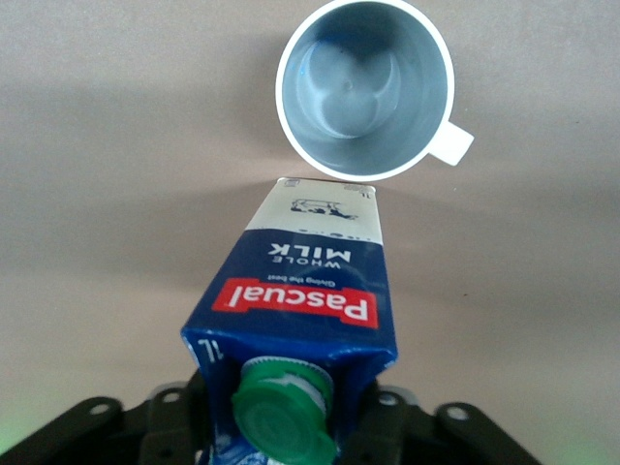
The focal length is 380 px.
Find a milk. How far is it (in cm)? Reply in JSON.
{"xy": [305, 300], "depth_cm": 13.0}
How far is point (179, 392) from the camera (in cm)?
11.8
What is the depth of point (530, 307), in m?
0.336
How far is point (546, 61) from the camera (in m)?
0.252
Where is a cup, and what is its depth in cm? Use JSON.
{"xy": [363, 87], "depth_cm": 25.9}
